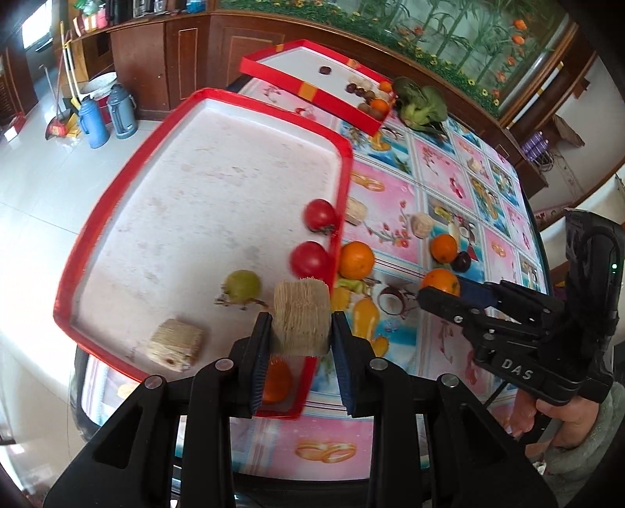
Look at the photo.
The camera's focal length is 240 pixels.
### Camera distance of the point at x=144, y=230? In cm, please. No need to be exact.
18

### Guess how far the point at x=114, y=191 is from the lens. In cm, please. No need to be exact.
15

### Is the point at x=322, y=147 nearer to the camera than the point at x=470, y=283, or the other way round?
point at x=470, y=283

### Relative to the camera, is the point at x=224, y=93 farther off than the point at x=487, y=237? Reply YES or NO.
NO.

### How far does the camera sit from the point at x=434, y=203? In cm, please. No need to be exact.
31

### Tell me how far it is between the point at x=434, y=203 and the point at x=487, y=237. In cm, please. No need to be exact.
14

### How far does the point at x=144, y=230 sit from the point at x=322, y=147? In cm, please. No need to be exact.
23

